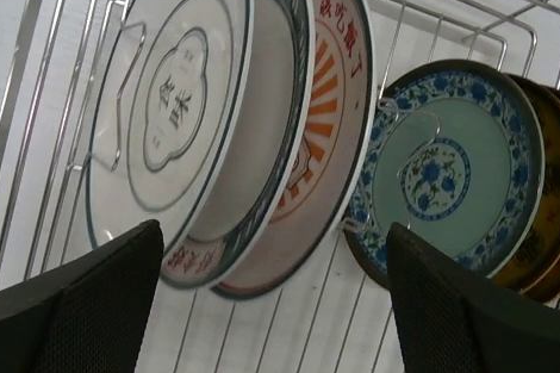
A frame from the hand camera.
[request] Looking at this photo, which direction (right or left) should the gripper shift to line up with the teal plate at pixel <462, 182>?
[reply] right
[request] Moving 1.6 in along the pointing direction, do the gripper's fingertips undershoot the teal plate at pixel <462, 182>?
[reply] Yes
